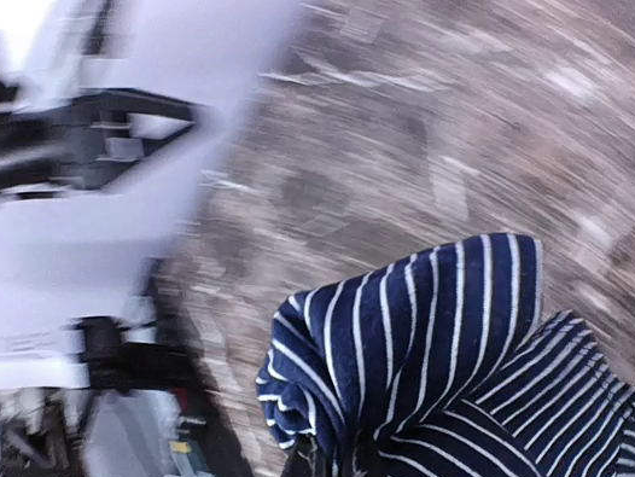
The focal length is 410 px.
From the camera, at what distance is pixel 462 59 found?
30.7cm

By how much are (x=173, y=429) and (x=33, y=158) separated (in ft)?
1.203

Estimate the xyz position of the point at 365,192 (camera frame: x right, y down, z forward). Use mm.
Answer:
(40, -39, 349)

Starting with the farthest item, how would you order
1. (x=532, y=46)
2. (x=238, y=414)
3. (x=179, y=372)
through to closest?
(x=179, y=372) → (x=238, y=414) → (x=532, y=46)

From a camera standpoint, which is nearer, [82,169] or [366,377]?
[366,377]

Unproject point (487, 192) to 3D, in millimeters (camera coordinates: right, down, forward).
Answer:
(119, -33, 273)

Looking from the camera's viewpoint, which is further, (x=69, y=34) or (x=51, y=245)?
(x=51, y=245)

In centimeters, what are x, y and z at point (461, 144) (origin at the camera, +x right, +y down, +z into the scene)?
(10.9, -7.2, 29.5)

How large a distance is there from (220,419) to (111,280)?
1.225 ft

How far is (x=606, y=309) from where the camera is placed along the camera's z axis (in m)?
0.203

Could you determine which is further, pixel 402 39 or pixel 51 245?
pixel 51 245

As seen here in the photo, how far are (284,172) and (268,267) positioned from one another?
0.100 metres

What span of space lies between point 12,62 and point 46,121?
32.1 cm

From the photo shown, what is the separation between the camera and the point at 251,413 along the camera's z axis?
1.255 feet

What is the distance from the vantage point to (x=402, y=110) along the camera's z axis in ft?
1.112

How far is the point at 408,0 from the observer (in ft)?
1.187

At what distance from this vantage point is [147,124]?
0.247m

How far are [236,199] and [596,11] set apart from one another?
410mm

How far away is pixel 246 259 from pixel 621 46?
1.305 feet

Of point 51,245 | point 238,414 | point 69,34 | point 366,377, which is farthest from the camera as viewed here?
point 51,245

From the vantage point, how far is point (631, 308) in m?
0.192

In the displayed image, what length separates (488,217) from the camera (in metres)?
0.268

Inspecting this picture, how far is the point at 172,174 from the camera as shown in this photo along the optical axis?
23.67 inches
